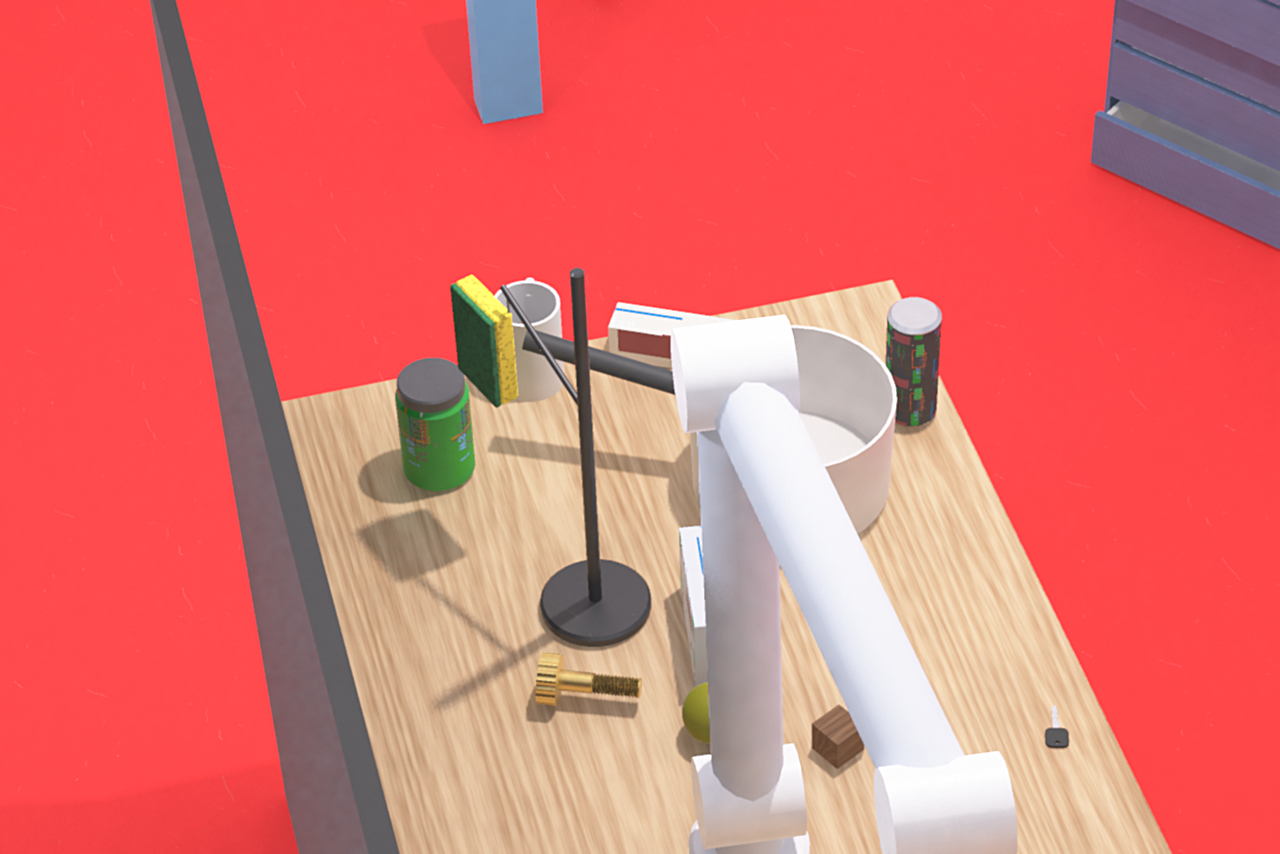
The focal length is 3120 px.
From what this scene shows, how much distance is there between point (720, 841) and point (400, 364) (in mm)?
1590

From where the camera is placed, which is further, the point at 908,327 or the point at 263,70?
the point at 263,70

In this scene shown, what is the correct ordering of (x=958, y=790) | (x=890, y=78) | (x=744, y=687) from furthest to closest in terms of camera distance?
(x=890, y=78), (x=744, y=687), (x=958, y=790)

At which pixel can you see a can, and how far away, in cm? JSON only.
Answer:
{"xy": [914, 359], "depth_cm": 305.3}

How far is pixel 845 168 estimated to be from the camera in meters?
4.387

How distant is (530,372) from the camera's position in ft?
10.288

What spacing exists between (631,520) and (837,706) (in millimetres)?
331

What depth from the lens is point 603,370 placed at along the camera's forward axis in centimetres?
302.0

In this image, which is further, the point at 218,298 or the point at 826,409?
the point at 826,409

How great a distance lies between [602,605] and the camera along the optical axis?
2944 millimetres

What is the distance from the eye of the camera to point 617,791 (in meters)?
2.801

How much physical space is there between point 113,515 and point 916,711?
1.919m

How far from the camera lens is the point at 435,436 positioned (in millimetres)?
3017

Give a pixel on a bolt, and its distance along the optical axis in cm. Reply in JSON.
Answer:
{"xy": [578, 681], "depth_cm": 285.4}

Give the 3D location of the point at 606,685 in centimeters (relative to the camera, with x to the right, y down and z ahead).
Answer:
(-3.1, 23.6, 285.3)

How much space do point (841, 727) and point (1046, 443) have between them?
1255 millimetres

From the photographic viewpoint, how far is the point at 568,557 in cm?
300.9

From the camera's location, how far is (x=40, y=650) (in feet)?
12.408

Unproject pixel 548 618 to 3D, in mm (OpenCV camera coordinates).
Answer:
(-86, 180, 2935)
